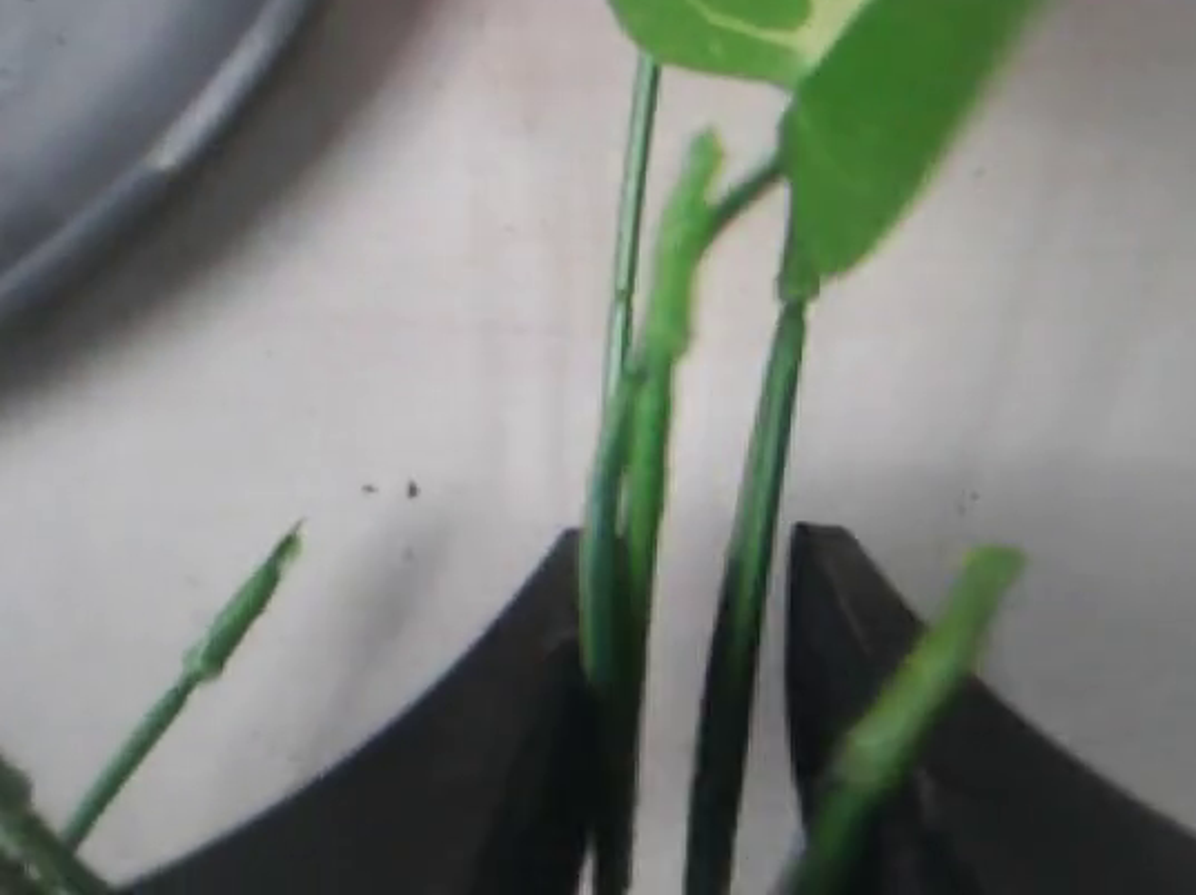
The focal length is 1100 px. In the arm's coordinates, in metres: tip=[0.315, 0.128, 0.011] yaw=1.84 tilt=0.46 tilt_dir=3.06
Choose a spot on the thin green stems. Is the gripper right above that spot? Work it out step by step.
Thin green stems: pixel (747, 497)
Spot straight below the gripper: (659, 559)
Error right in the image: about 0.013 m
Error up in the image: about 0.008 m
Image right, in the arm's axes = (cos(yaw), sin(yaw)) = (cos(1.84), sin(1.84)) = (-0.266, 0.964)
Image up, in the arm's axes = (-sin(yaw), cos(yaw)) = (-0.964, -0.266)
Move = error right * image right + error up * image up = 0.013 * (-0.266, 0.964) + 0.008 * (-0.964, -0.266) = (-0.011, 0.010) m
Target = tip + move = (0.315, 0.128) + (-0.011, 0.010) = (0.304, 0.138) m
Distance to move = sqrt((-0.011)^2 + 0.010^2) = 0.015 m
Lined up (within 0.02 m)? 0.015 < 0.02, so yes
